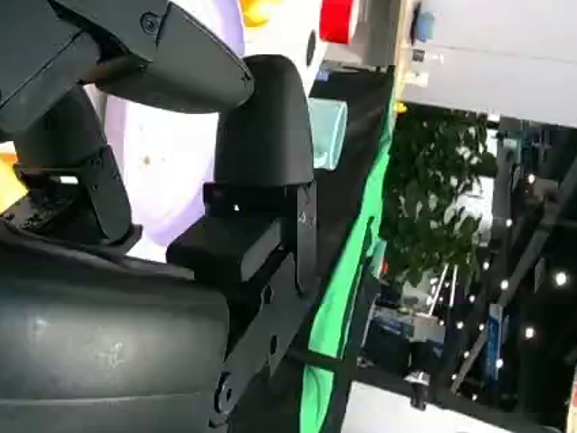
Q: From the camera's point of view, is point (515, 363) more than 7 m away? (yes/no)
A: no
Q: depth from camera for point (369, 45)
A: 2.50 m
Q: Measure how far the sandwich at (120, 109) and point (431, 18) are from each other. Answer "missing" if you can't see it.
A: missing
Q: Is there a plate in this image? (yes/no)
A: yes
